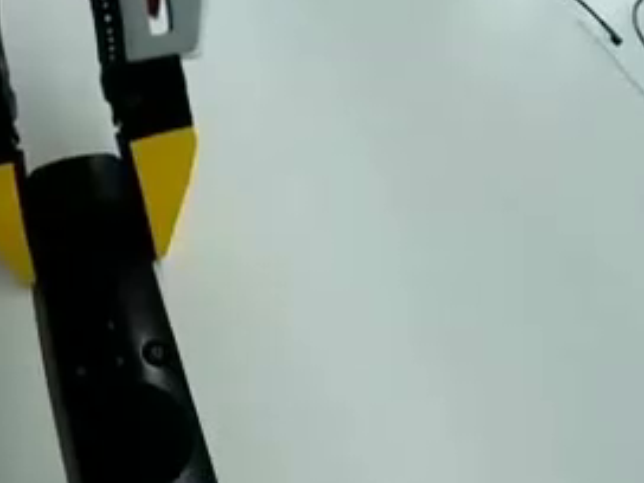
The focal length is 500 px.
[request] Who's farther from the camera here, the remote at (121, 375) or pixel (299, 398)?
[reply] Pixel (299, 398)
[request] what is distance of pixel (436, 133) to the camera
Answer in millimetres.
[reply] 248 millimetres
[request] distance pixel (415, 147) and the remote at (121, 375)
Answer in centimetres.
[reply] 17.0 centimetres
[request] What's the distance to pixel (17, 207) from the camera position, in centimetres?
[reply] 12.4 centimetres
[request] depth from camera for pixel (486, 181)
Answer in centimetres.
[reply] 23.8 centimetres
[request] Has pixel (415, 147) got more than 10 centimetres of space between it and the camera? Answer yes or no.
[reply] Yes
